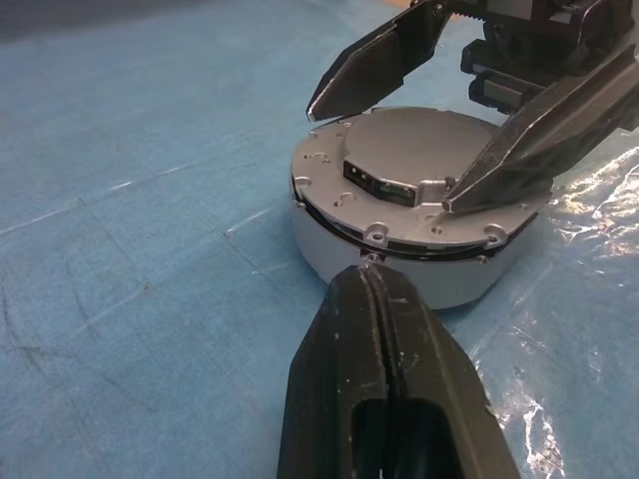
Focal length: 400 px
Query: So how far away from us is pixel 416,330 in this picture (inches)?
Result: about 2.7 inches
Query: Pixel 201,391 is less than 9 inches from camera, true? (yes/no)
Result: yes
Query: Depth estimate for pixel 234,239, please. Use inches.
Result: about 6.8 inches
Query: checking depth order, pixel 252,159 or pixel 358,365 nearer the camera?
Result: pixel 358,365
